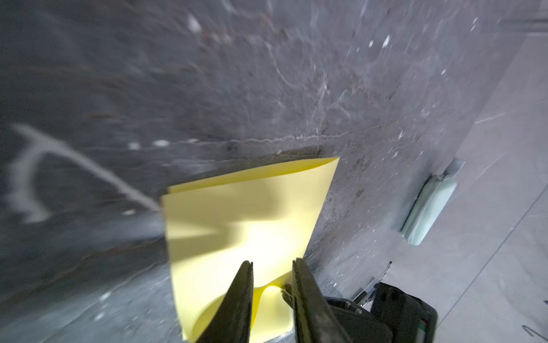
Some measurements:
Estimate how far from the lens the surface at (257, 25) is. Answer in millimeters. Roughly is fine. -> about 65 mm
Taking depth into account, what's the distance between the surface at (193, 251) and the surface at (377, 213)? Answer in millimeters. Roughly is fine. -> about 264 mm
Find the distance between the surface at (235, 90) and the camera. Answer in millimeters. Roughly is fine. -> about 70 mm
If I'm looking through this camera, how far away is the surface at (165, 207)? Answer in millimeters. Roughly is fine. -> about 72 mm
